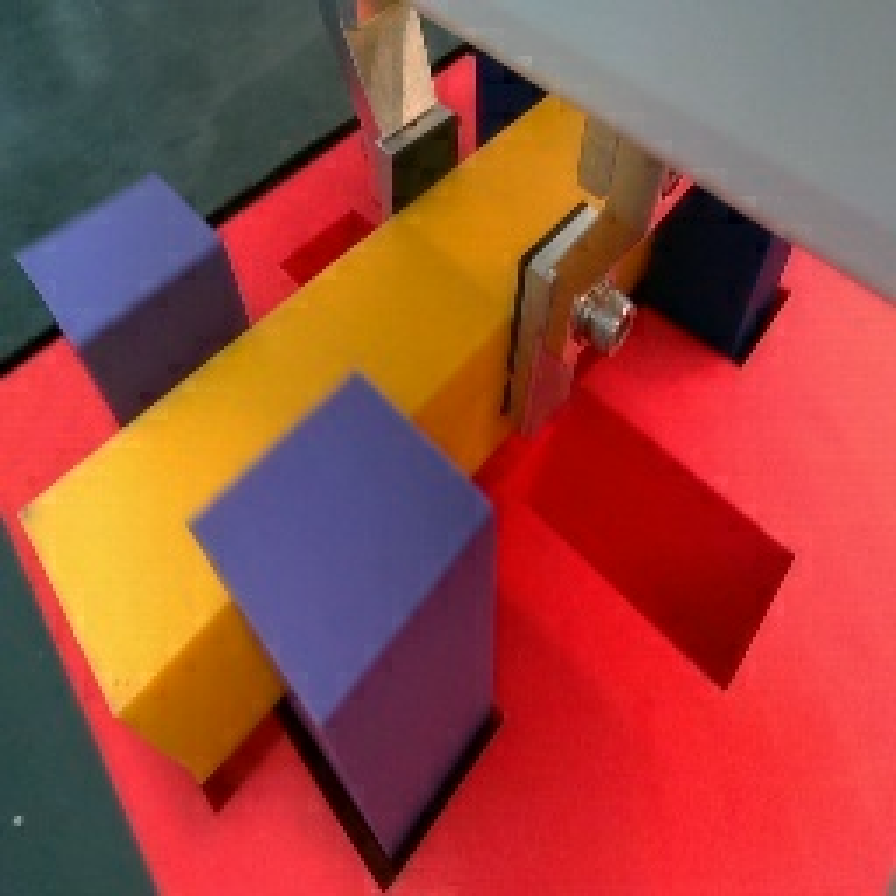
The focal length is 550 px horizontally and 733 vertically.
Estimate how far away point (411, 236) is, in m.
0.127
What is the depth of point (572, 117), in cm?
15.2
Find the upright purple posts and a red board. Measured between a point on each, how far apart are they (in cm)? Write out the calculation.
Upright purple posts: at (351, 579), depth ≈ 6.7 cm
Red board: at (614, 789), depth ≈ 10.5 cm
Difference in the image plane ≈ 5.8 cm
Depth difference = 10.5 - 6.7 = 3.8 cm
Total distance = sqrt(difference in the image plane^2 + depth difference^2) = sqrt(5.8^2 + 3.8^2) = 6.9 cm
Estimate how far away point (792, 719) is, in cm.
10.9
